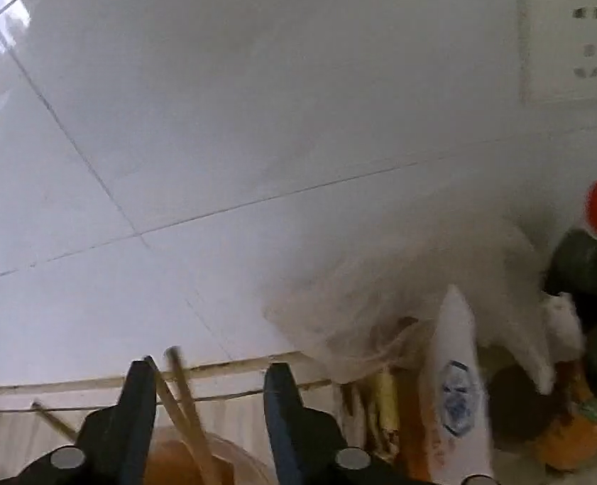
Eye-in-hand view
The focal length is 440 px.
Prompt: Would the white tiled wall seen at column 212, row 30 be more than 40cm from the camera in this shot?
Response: No

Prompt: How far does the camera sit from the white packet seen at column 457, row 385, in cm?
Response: 22.6cm

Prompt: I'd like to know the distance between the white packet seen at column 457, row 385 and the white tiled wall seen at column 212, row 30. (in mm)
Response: 223mm

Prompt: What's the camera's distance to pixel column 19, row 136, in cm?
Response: 20.6cm

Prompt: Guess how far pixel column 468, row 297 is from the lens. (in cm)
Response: 28.5cm

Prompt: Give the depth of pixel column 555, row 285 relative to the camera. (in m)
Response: 0.265m

